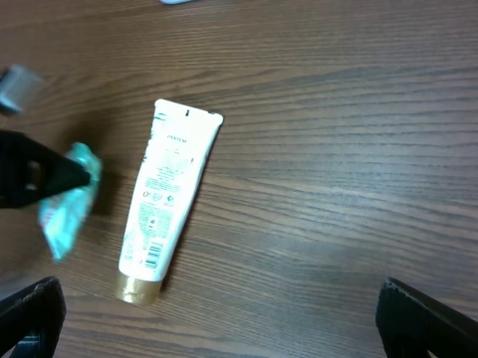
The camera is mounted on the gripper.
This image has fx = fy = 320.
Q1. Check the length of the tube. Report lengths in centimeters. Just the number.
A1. 21.2

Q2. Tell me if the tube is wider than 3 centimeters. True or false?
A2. True

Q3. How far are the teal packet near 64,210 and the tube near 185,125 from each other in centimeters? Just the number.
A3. 16.3

